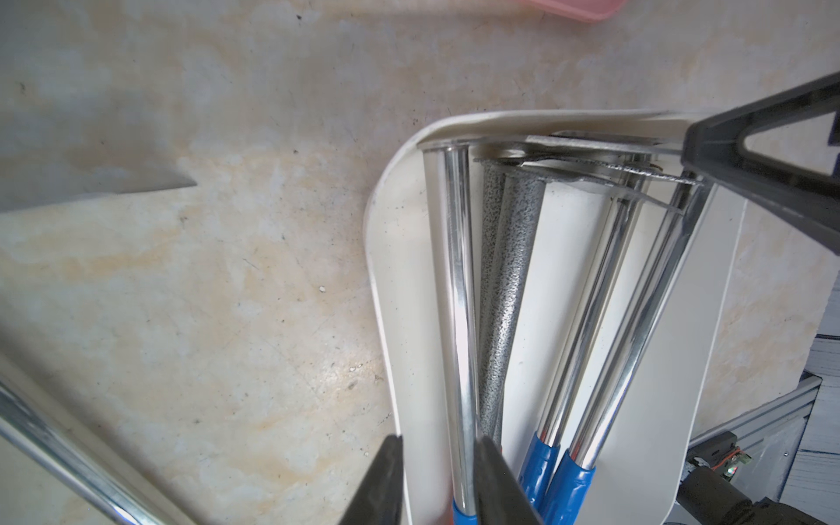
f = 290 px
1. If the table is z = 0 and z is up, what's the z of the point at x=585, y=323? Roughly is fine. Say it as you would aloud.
one inch
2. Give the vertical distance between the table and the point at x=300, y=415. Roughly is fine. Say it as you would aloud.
zero inches
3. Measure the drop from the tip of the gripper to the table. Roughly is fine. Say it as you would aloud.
five inches
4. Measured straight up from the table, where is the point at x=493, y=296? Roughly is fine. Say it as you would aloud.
two inches
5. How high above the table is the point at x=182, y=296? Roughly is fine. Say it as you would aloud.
zero inches
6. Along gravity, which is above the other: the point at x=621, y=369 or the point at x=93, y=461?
the point at x=621, y=369
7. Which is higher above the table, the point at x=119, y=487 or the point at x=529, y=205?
the point at x=529, y=205
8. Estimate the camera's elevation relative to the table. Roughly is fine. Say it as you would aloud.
eight inches
